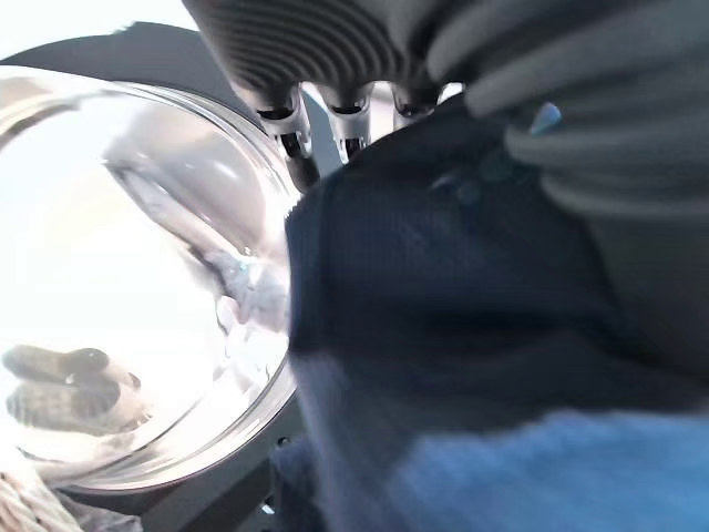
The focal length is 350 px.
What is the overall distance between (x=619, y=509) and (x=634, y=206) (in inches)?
2.28

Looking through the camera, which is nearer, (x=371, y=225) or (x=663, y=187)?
(x=663, y=187)

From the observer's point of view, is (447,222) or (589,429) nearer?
(589,429)

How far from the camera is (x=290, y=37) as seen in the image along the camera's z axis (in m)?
0.077

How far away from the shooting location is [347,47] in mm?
78

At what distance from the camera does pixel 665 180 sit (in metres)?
0.066

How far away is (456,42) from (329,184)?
48 mm

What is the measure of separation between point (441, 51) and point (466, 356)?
2.63 inches

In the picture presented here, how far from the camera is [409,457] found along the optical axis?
0.240 feet

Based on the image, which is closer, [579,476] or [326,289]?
[579,476]

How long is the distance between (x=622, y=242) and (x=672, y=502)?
1.95 inches

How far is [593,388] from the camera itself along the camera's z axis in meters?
0.064

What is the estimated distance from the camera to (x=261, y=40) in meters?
0.079

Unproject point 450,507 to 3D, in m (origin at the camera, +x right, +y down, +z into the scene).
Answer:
(0.018, 0.047, 0.074)

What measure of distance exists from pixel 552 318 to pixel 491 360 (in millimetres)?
18

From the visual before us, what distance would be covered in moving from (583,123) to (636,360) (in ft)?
0.175

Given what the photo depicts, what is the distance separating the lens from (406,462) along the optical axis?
0.239 feet

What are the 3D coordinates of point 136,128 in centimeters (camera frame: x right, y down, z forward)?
(-19.6, -13.5, 30.3)

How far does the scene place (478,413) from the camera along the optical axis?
0.076 meters

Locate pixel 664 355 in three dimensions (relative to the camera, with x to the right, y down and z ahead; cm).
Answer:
(6.9, 1.6, 8.0)

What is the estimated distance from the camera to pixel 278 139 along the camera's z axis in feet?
0.429
